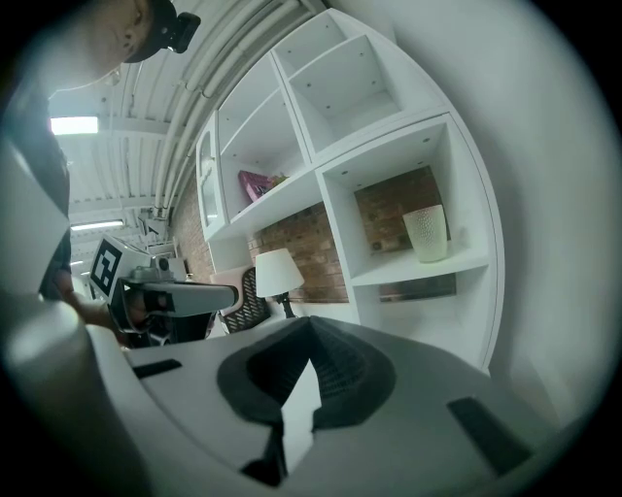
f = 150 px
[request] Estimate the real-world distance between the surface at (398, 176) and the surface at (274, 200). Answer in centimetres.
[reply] approx 44.5cm
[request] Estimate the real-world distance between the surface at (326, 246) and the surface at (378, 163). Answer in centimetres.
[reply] approx 42.4cm
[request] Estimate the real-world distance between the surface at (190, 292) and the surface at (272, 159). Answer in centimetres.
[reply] approx 73.6cm
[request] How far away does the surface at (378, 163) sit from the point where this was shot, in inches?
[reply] The surface at (378, 163) sits about 11.5in away.
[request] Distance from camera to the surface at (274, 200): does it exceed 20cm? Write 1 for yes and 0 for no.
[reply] 1
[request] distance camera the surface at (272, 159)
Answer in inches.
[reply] It's 26.2in away.
